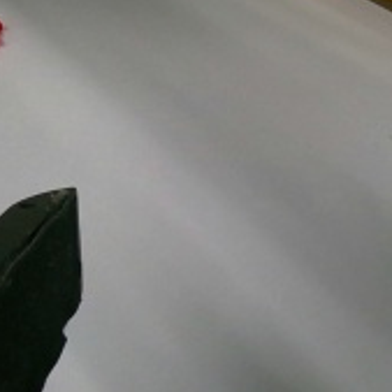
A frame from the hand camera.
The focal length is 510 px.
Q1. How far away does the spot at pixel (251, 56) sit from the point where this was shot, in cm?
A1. It's roughly 21.5 centimetres from the lens.

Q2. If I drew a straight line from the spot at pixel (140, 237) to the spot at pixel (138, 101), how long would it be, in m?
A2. They're about 0.064 metres apart.

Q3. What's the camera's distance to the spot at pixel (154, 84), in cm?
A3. 21.3 centimetres from the camera.

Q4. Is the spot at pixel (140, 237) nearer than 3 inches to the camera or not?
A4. no

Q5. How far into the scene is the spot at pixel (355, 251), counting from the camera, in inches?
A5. 6.4 inches from the camera.

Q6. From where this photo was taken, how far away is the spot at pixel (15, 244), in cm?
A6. 7.7 centimetres from the camera.

